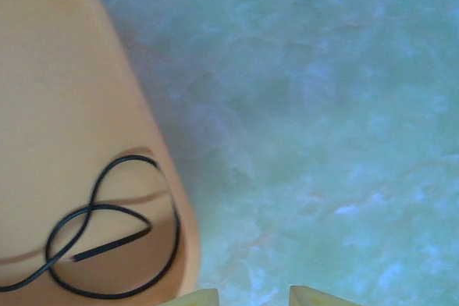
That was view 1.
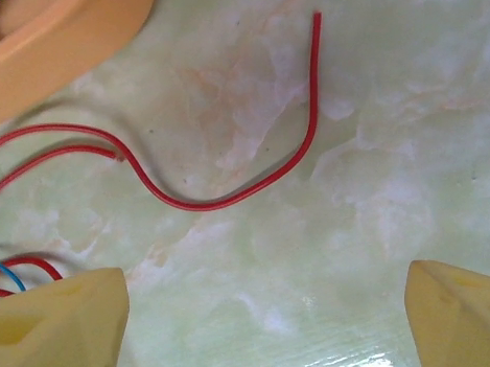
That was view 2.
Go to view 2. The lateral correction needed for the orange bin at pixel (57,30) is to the left.
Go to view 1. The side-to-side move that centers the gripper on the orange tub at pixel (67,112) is 11.4 cm left.
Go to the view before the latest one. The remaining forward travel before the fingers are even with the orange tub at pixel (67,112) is 11.9 cm.
